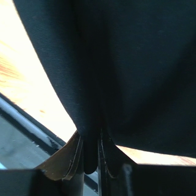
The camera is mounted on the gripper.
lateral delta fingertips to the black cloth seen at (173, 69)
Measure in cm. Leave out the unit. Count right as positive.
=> 4.5
